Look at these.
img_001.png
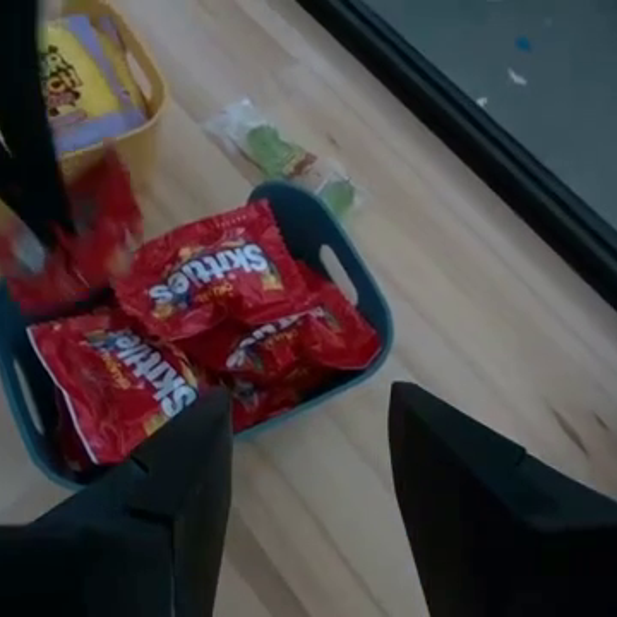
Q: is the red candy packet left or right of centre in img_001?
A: Left
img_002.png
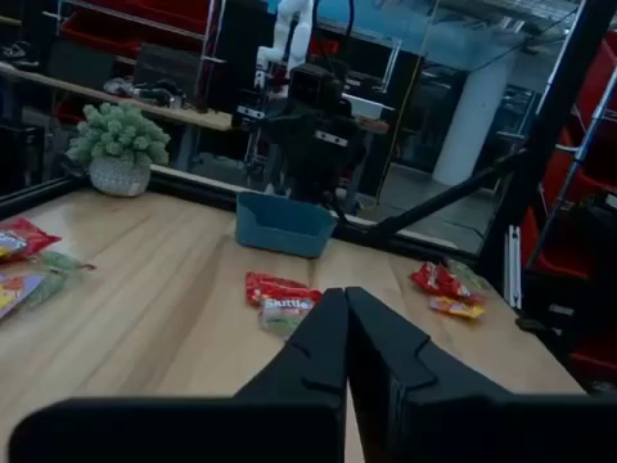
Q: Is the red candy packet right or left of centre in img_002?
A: Right
